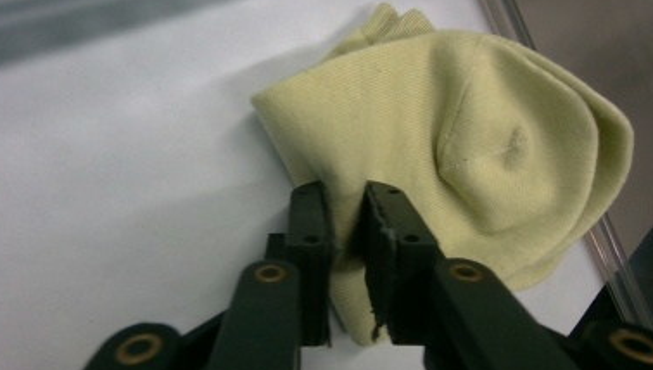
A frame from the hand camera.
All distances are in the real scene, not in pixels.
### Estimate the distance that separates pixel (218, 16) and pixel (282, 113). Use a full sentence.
Going straight from pixel (218, 16) to pixel (282, 113) covers 43 millimetres.

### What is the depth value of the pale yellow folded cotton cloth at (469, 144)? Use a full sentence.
The photo places the pale yellow folded cotton cloth at (469, 144) at a depth of 106 millimetres.

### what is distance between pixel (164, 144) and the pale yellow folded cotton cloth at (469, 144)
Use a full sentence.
The vector from pixel (164, 144) to the pale yellow folded cotton cloth at (469, 144) has a length of 83 millimetres.

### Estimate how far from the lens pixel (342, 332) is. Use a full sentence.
Relative to the camera, pixel (342, 332) sits at a depth of 106 millimetres.

